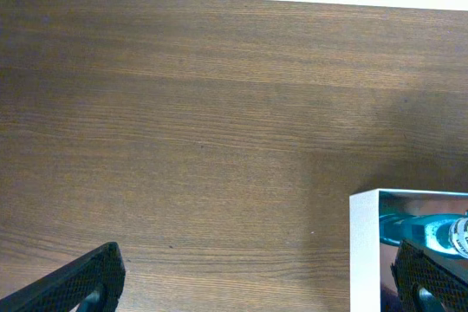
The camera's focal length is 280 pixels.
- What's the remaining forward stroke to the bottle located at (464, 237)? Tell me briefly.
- 4.0 inches or so.
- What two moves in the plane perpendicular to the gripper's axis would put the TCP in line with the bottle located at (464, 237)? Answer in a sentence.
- The gripper should go 6.4 inches to the right and 3.3 inches down.
